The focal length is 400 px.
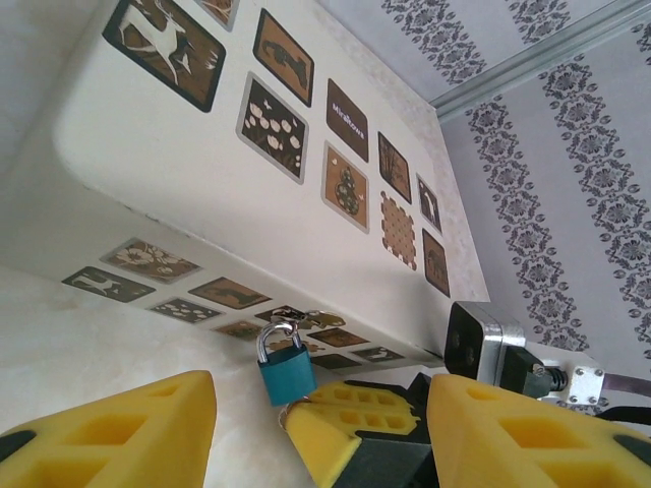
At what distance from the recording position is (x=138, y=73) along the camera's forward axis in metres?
0.123

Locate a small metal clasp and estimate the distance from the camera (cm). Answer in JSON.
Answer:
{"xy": [296, 318], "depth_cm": 18.5}

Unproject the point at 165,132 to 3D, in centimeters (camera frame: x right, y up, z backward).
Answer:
(-4.8, 3.6, -12.5)

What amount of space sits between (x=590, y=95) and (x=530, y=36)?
0.453ft

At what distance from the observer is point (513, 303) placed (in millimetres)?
687

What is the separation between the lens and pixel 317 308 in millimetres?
171

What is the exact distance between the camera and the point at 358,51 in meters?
0.521

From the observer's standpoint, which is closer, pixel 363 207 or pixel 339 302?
pixel 339 302

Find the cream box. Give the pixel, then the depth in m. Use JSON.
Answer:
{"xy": [174, 153], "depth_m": 0.126}

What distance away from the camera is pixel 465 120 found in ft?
2.531

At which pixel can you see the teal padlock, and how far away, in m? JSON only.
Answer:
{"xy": [286, 373], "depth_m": 0.188}

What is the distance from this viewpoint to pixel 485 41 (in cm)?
65.2

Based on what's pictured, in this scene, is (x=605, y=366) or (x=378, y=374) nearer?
(x=378, y=374)

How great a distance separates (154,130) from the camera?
0.400ft

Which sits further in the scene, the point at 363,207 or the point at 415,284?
the point at 415,284

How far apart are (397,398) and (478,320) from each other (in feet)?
0.213

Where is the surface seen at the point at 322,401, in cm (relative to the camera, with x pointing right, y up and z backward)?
(0.2, -8.1, -21.1)

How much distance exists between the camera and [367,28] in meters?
0.576

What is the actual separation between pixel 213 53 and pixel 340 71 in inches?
4.12

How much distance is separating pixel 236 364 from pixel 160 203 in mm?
133
